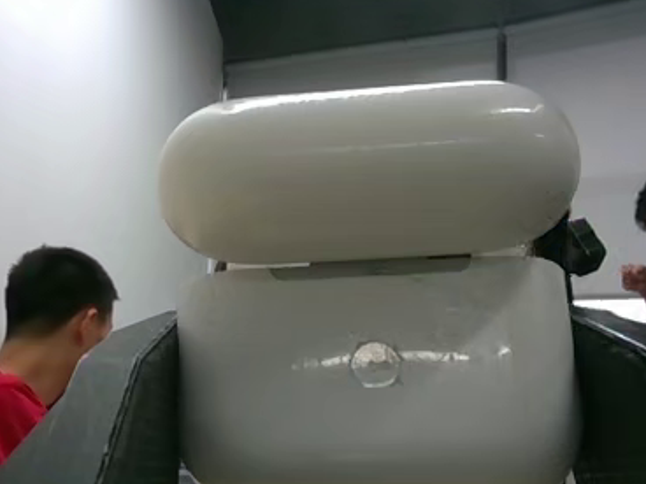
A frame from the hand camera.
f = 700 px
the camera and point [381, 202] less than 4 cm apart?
No
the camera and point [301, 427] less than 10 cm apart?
Yes
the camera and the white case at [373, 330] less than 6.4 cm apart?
No
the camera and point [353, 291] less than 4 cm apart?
No
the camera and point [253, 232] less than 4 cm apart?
No
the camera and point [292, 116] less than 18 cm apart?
Yes
